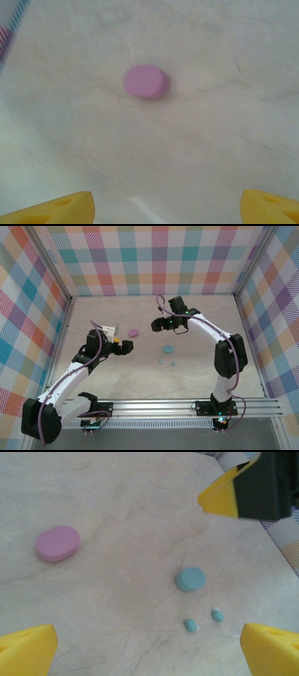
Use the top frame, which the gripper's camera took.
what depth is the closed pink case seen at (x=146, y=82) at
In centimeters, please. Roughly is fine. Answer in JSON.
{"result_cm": 25}
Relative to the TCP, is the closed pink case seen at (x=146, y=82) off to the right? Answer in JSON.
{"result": false}
